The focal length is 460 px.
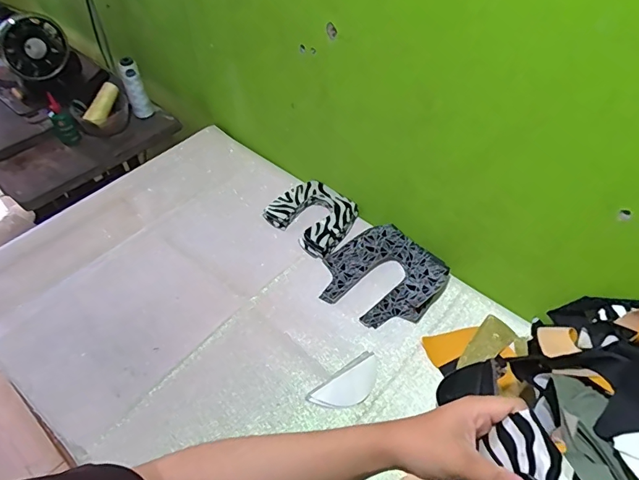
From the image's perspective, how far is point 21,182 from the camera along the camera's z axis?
101.3 centimetres

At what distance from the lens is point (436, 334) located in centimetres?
72.9

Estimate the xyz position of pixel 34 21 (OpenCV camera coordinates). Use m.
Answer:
(-0.614, -0.471, 0.989)

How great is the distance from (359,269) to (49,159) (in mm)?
765

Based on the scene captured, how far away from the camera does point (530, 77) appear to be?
1.709 feet

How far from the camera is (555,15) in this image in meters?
0.468

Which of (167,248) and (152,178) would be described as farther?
(152,178)

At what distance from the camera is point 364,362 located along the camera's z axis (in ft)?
2.277

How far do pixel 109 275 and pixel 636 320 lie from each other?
0.802m

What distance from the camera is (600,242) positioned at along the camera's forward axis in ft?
1.862

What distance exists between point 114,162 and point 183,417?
650 millimetres

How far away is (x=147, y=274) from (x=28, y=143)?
1.656 ft

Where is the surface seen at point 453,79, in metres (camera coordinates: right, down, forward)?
(0.176, -0.210, 0.601)

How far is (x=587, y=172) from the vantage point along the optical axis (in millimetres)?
528

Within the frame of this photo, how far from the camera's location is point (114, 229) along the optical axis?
86.9 centimetres

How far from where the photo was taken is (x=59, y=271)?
836mm

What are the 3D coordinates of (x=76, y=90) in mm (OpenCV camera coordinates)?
(-609, -374, 1149)

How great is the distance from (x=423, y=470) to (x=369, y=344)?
0.357 meters

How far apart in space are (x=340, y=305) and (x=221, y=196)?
0.354m

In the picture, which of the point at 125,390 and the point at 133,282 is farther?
the point at 133,282

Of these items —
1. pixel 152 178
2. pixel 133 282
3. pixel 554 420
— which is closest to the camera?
pixel 554 420

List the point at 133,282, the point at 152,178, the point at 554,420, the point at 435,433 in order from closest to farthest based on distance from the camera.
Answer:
the point at 435,433
the point at 554,420
the point at 133,282
the point at 152,178

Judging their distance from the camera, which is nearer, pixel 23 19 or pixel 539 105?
pixel 539 105
